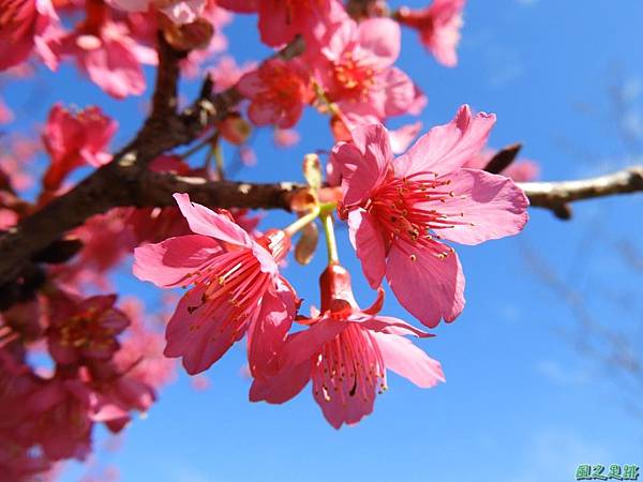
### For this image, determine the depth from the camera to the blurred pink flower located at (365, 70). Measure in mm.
approx. 167 mm

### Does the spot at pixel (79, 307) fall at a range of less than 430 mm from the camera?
yes

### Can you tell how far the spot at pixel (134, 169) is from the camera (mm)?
approx. 155 mm

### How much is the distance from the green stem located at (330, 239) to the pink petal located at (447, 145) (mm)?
approx. 24 mm

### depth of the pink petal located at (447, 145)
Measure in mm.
approx. 128 mm

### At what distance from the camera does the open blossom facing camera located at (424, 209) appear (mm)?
approx. 138 mm

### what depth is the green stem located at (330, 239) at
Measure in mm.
approx. 141 mm

